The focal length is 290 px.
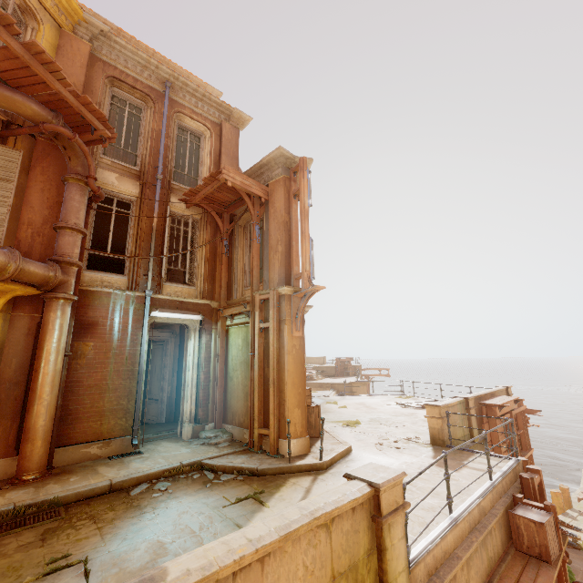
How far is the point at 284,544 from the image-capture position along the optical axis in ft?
8.59

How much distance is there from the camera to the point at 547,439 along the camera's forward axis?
36.4 meters

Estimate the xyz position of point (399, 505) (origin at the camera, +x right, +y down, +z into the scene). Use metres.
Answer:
(1.35, 2.68, 3.66)

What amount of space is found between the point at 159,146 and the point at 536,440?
49497mm

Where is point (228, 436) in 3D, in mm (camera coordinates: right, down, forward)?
(-1984, 4552, 9133)

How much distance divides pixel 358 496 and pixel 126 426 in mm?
7395

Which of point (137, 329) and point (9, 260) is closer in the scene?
point (9, 260)

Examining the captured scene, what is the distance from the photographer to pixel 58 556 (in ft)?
13.5

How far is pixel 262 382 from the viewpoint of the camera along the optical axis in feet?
27.9

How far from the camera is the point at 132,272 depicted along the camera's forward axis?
30.2ft

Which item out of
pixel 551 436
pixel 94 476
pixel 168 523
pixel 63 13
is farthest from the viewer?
pixel 551 436

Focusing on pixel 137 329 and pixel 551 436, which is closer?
pixel 137 329

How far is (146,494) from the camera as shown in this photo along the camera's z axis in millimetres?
5973

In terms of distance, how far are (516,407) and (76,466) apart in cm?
1546

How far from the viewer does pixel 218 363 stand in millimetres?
10039

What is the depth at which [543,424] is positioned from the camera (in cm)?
4450

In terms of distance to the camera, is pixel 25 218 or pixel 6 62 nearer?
pixel 6 62

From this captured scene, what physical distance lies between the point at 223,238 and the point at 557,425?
57.3m

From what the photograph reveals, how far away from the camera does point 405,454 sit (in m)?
8.14

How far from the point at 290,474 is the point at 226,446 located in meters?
2.49

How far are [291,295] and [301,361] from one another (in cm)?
193

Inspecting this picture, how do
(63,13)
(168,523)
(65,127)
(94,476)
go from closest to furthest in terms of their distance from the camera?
(168,523) < (94,476) < (65,127) < (63,13)

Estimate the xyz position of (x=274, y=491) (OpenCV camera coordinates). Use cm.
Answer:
(-35, 411, 599)
